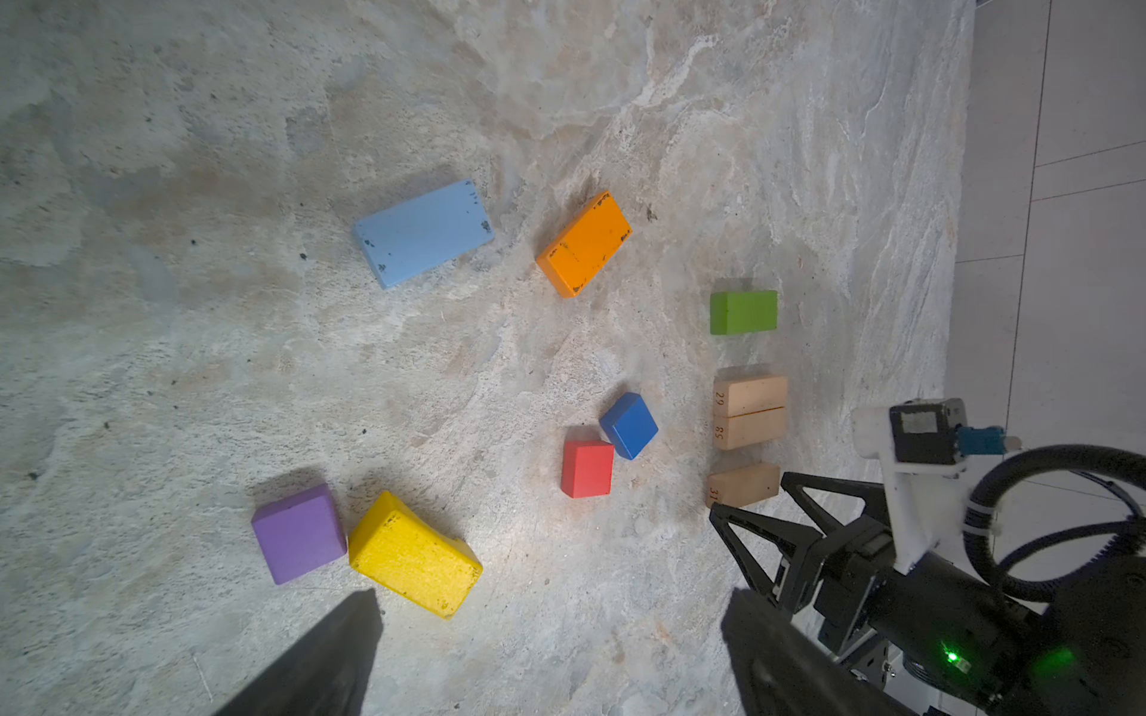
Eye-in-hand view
If y coordinates were measured upward from the bottom edge of the photo, which of the blue cube at (x=627, y=423) or the yellow brick at (x=424, y=565) would have the larger y? the blue cube
Answer true or false: the green brick at (x=742, y=311) is to the right of the yellow brick at (x=424, y=565). true
Considering only the yellow brick at (x=424, y=565) and the green brick at (x=742, y=311), is the yellow brick at (x=424, y=565) in the background or the foreground? the foreground
If someone pokes the left side of the yellow brick at (x=424, y=565) from the camera's perspective, does it slide farther or closer with respect to the blue cube at (x=627, y=423)? closer
Dragging both straight at the camera, does the yellow brick at (x=424, y=565) reach it before the green brick at (x=742, y=311)? yes
